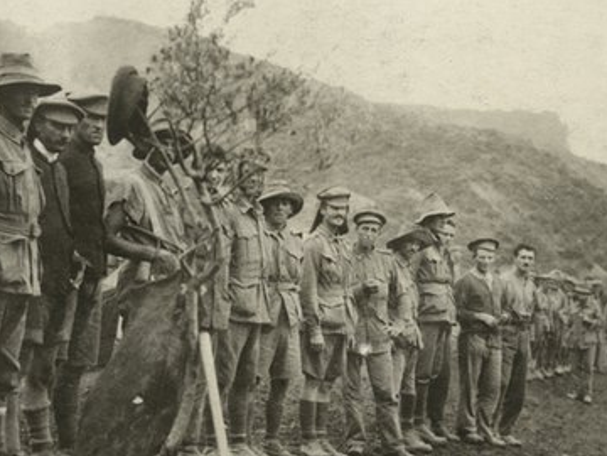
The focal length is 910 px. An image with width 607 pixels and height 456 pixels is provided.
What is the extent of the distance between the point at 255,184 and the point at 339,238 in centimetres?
129

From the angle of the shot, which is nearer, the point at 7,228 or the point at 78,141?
the point at 7,228

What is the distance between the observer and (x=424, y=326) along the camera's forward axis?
8.93m

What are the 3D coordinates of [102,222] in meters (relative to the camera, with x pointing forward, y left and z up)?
(5.46, 1.21, 0.04)

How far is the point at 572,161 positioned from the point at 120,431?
3911 centimetres

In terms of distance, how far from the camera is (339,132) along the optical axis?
111 feet

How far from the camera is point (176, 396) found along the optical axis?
4317 mm

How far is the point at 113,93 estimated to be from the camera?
4.67m

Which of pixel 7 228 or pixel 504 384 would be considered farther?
pixel 504 384

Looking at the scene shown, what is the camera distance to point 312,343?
7583 millimetres

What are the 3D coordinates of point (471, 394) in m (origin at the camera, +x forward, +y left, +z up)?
(9.41, -1.73, -1.71)

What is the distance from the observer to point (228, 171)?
6.75 m

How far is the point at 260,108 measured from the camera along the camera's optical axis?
5.48 m

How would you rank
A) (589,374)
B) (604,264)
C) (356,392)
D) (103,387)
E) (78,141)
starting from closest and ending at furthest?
(103,387), (78,141), (356,392), (589,374), (604,264)

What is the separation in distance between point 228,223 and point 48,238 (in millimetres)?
1746

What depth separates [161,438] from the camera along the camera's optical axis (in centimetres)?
424

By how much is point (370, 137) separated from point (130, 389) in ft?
105

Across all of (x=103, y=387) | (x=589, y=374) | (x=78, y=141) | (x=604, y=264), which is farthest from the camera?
(x=604, y=264)

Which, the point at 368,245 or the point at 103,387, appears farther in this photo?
the point at 368,245

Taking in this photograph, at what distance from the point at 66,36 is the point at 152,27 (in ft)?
13.7

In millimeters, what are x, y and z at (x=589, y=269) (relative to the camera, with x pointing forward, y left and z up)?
(31009, -9643, -1399)

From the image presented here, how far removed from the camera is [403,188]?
32.0 m

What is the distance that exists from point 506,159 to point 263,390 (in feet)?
91.6
